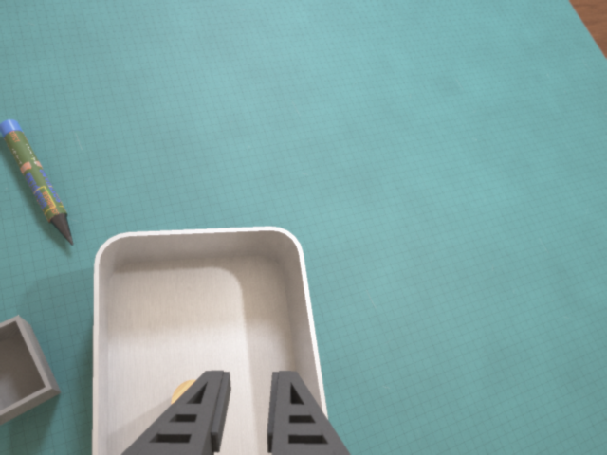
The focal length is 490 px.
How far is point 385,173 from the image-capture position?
1.943ft

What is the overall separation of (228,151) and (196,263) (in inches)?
5.44

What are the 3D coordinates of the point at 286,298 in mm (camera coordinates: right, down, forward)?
(-17, 71, 496)

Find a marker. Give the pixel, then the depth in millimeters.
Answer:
(36, 177), 468 millimeters

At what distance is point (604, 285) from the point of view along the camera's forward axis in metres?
0.61

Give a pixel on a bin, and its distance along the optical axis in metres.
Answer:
[198,326], 0.466 metres

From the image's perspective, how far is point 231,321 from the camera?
476 mm

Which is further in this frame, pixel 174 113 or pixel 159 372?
pixel 174 113

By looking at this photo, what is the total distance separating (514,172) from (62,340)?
559 mm

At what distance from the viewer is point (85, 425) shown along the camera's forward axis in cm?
41.5

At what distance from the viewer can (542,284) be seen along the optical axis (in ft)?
1.92

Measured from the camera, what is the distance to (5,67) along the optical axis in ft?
1.72

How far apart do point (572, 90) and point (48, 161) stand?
0.71 m

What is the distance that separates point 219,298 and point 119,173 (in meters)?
0.17

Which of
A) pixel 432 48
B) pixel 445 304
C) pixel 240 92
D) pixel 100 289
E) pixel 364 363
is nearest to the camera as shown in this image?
pixel 100 289

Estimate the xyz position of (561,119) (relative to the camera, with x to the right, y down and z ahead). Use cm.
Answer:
(37.0, -15.4, 70.5)

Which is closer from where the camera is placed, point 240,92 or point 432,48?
point 240,92

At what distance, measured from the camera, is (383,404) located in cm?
48.4

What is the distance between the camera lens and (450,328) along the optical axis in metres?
0.53
